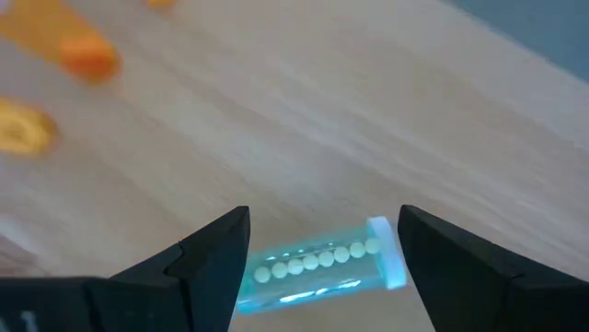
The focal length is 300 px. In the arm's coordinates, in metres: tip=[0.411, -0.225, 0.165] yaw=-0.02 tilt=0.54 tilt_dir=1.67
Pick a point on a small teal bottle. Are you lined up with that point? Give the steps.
Small teal bottle: pixel (344, 263)
Spot straight below the gripper: (325, 218)
Error right in the image: about 0.007 m
Error up in the image: about -0.018 m
Image right, in the arm's axes = (cos(yaw), sin(yaw)) = (cos(-0.02), sin(-0.02)) = (1.000, -0.020)
Image up, in the arm's axes = (-sin(yaw), cos(yaw)) = (0.020, 1.000)
Move = error right * image right + error up * image up = 0.007 * (1.000, -0.020) + (-0.018) * (0.020, 1.000) = (0.007, -0.018) m
Goal = tip + move = (0.411, -0.225) + (0.007, -0.018) = (0.418, -0.243) m
Length of the move = sqrt(0.007^2 + (-0.018)^2) = 0.019 m
Lined up (within 0.02 m)? 0.019 < 0.02, so yes
